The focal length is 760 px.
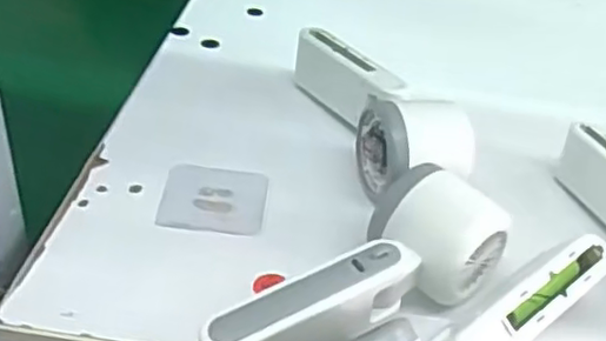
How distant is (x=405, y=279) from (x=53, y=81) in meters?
0.93

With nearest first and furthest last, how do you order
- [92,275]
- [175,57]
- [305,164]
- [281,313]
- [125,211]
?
[281,313], [92,275], [125,211], [305,164], [175,57]

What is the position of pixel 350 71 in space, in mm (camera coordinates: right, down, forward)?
(31, -64, 492)

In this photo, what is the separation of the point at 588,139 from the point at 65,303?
312 millimetres

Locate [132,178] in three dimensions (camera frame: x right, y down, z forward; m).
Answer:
(-0.096, 0.005, 0.449)

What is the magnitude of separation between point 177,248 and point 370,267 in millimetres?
118

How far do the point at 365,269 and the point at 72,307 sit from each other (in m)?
0.14

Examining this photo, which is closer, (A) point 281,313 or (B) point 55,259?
(A) point 281,313

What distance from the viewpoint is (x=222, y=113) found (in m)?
0.51

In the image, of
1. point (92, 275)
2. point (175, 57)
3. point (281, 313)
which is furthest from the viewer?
point (175, 57)

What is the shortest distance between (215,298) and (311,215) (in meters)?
0.08

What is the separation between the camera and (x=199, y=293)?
0.39 metres

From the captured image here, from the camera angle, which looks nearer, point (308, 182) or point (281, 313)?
point (281, 313)

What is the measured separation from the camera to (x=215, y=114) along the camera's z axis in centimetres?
50.3

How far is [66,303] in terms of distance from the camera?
0.37 metres

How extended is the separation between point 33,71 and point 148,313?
856 millimetres

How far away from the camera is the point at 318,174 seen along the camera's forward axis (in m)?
0.47

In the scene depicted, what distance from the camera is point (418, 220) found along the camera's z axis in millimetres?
368

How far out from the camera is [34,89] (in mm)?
1165

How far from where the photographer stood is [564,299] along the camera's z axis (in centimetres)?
34.3

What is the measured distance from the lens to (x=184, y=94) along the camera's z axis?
52.0 cm

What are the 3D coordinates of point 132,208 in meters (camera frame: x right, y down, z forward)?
(-0.093, 0.021, 0.430)

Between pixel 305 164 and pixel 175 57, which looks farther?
pixel 175 57
